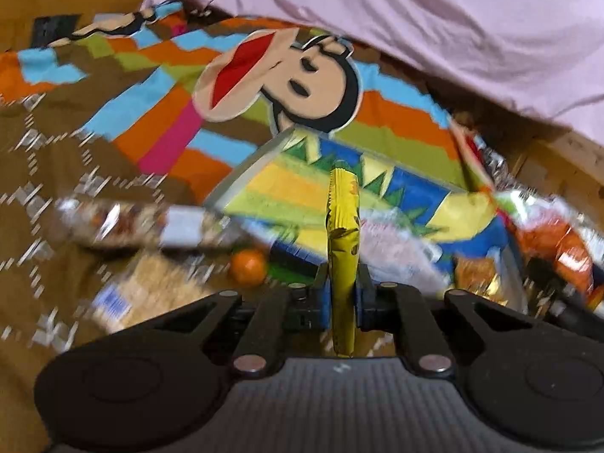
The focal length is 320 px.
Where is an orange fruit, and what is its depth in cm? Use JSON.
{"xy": [249, 266], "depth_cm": 25.0}
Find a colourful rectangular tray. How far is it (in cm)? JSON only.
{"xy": [272, 193], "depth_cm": 37.9}
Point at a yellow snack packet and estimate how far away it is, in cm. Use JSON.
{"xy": [342, 240], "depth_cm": 10.8}
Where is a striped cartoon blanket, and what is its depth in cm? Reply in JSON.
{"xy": [277, 82], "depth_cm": 52.4}
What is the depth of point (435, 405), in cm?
4.7
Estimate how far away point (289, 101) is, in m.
0.524
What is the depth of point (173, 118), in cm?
39.0
